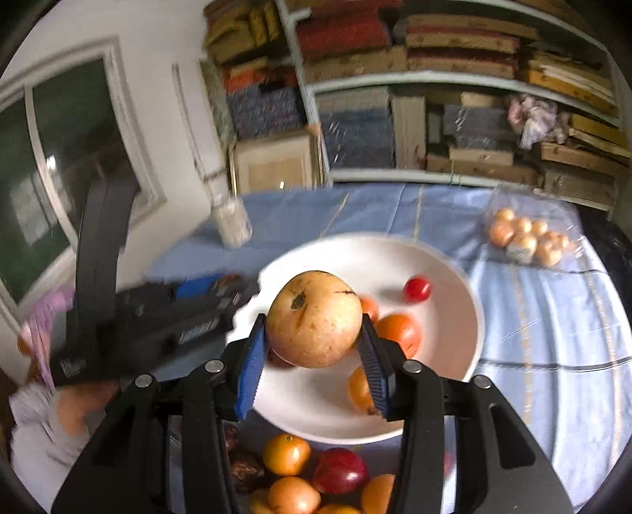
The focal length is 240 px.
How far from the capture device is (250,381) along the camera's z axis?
76 mm

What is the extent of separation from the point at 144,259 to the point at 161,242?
15.2 cm

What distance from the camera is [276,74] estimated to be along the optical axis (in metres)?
1.295

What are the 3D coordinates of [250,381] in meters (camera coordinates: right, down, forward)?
(-0.022, 0.043, 0.076)

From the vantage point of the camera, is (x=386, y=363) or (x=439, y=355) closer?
(x=386, y=363)

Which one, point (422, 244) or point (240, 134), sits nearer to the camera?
point (422, 244)

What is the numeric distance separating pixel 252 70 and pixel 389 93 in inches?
35.03

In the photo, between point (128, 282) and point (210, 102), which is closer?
point (128, 282)

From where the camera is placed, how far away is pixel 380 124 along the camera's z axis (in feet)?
3.524

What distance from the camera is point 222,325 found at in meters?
0.135

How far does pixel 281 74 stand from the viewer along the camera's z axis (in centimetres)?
127.9

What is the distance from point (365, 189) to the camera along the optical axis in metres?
0.528

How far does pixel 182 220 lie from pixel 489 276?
150.4 centimetres

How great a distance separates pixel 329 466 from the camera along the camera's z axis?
0.120m

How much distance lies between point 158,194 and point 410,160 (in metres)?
1.437

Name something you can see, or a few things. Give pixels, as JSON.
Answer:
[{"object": "white-framed window", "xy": [59, 158]}]

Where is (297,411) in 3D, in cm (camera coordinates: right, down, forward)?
(-1.3, 12.7, 17.6)

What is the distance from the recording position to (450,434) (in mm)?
136
